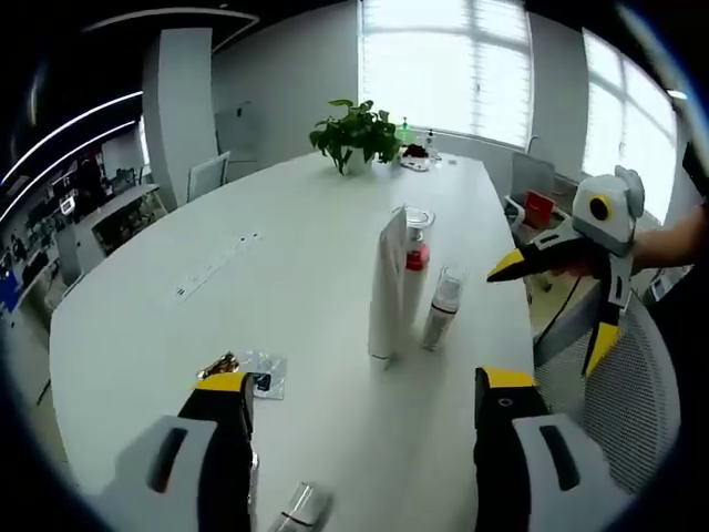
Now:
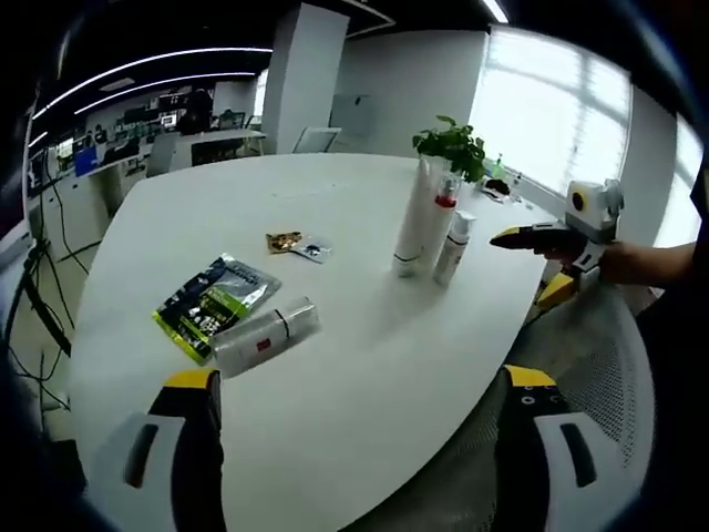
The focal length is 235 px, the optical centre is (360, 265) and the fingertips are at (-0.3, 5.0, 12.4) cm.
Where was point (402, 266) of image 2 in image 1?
[383, 361]
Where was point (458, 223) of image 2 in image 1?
[444, 288]
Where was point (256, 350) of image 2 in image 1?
out of view
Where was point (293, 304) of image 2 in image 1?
[293, 498]
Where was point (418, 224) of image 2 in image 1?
[391, 311]
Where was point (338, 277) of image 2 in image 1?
[312, 411]
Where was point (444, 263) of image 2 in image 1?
[435, 335]
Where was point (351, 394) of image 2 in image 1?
out of view
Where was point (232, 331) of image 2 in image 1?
out of view
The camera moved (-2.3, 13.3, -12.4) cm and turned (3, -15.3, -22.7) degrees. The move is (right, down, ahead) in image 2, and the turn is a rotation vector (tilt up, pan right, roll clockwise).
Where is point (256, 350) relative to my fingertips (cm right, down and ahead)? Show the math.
Match in image 1: out of view, so can't triangulate
Depth by eye ≈ 20.8 cm
Right of the camera ≈ -10.4 cm
Down from the camera ≈ 8.6 cm
Offset = (right, down, depth) − fingertips = (-10.4, 8.6, 20.8) − (-0.3, 5.0, 12.4) = (-10.1, 3.6, 8.4) cm
Between the fingers? no
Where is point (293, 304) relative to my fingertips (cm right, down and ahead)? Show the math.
Match in image 1: (293, 498)
Lens distortion: too large to triangulate
Depth by eye ≈ 25.3 cm
Right of the camera ≈ -7.5 cm
Down from the camera ≈ 4.4 cm
Offset = (right, down, depth) − fingertips = (-7.5, 4.4, 25.3) − (-0.3, 5.0, 12.4) = (-7.2, -0.6, 12.9) cm
Between the fingers? no
